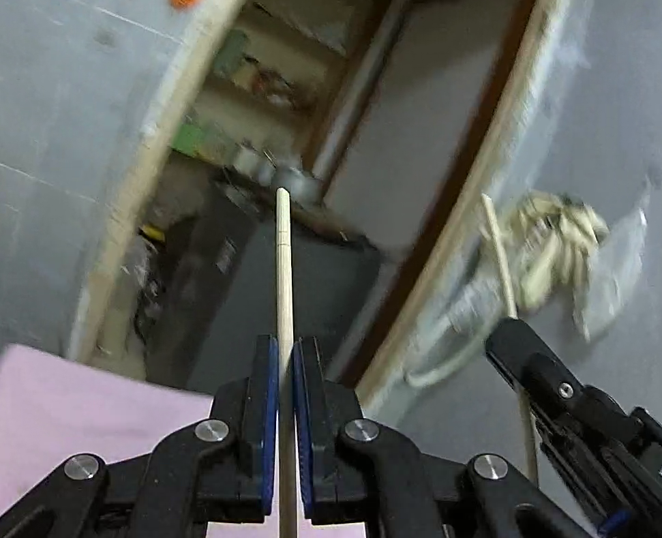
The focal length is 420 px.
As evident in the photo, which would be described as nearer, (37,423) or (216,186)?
(37,423)

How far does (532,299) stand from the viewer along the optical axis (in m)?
0.834

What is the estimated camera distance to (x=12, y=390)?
12.69 inches

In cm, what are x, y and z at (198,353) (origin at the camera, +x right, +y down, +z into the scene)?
(-39.7, 26.2, 121.6)

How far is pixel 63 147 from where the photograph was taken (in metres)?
0.553

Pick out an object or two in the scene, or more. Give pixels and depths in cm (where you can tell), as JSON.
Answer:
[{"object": "pink cloth", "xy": [72, 414], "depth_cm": 35.0}, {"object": "open doorway", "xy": [358, 148], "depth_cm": 181.7}, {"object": "wooden chopstick", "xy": [285, 271]}]

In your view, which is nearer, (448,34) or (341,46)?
(448,34)

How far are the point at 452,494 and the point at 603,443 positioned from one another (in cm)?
7.9

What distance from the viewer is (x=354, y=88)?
1.920 m

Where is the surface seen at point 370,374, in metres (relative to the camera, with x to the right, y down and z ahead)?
(0.107, 0.278, 1.079)

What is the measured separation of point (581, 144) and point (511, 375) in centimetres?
96.4

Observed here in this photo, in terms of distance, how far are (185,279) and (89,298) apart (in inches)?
32.81

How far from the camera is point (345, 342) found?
144.9 cm

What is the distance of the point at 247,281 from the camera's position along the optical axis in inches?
46.29

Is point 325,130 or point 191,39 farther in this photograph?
point 325,130

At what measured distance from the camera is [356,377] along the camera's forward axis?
3.657 ft

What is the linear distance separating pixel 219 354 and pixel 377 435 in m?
1.233

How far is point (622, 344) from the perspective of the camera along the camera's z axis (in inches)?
26.53
